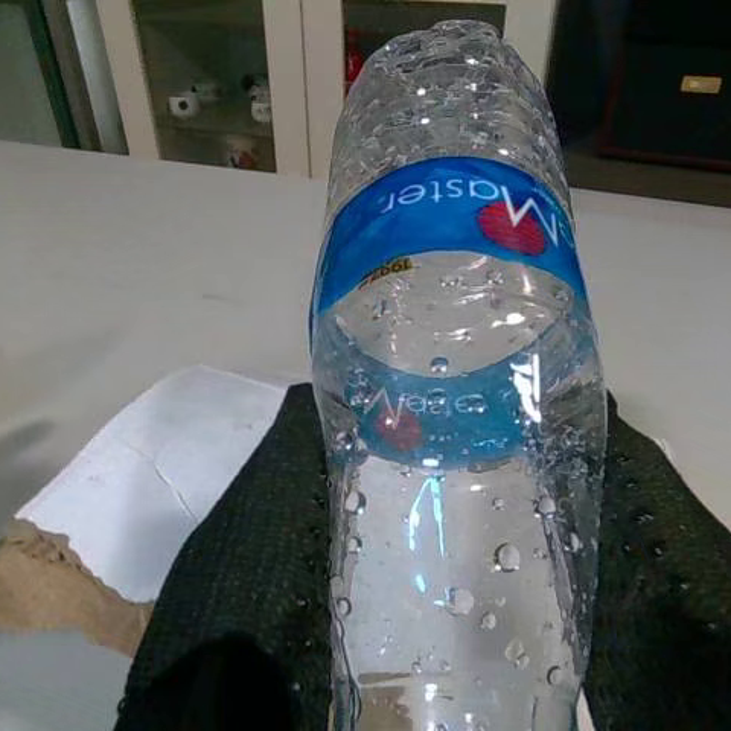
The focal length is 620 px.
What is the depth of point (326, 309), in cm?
8.3
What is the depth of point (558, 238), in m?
0.09
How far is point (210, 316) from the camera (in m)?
0.32
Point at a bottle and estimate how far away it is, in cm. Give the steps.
Location: (454, 367)
Edges: (313, 385), (602, 371)
Apparent size = sqrt((602 - 313)^2 + (385 - 371)^2) = 289 px
True size: about 3.7 cm
Distance from the camera = focal length * true size / apparent size = 620 * 3.7 / 289 = 7.9 cm
